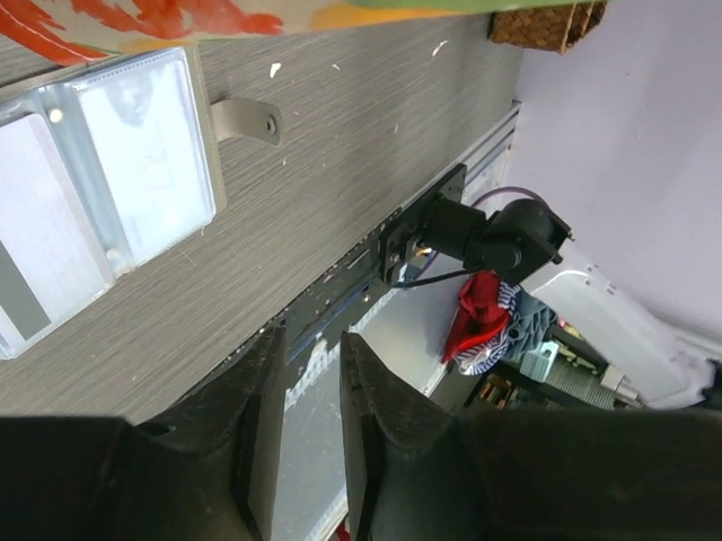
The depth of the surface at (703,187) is seven hundred four millimetres.
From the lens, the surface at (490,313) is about nine hundred twenty millimetres away.
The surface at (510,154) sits eight hundred twenty-nine millimetres from the camera.
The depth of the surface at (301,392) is four hundred ninety-two millimetres.
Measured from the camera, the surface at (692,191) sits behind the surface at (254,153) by four hundred thirteen millimetres.
